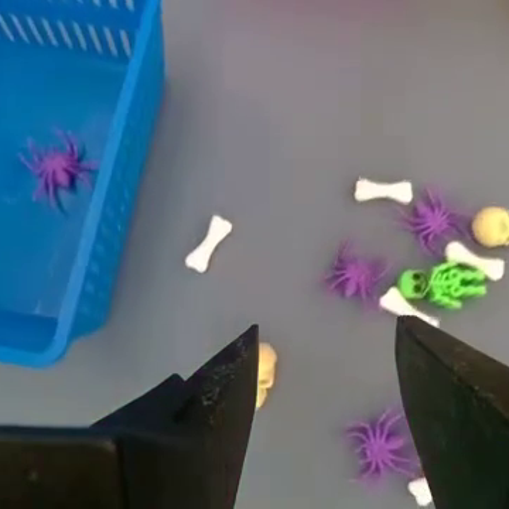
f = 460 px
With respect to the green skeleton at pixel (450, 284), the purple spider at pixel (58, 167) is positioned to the left in the frame.
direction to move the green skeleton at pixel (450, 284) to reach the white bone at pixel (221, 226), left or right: left
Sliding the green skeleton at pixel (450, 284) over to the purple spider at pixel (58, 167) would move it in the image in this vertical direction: up.
